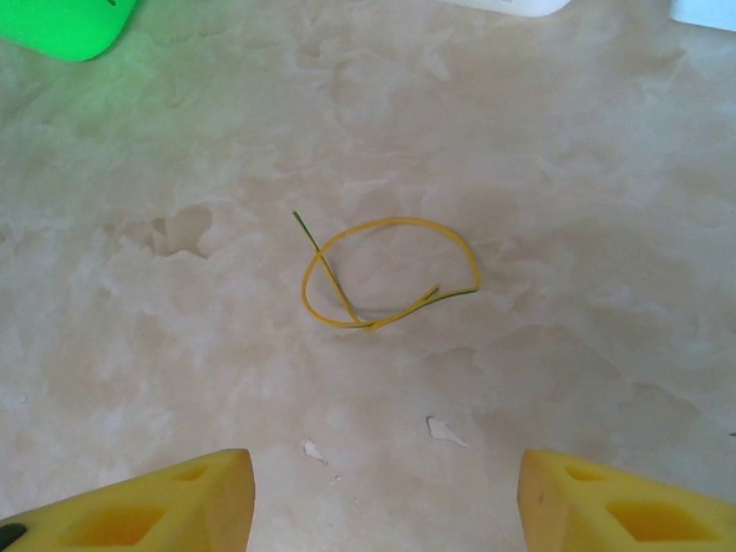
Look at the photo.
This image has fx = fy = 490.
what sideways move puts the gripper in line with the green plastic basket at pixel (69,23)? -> 17.4 cm left
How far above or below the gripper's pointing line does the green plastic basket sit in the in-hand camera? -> 8.8 cm up
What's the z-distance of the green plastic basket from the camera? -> 26.9 cm
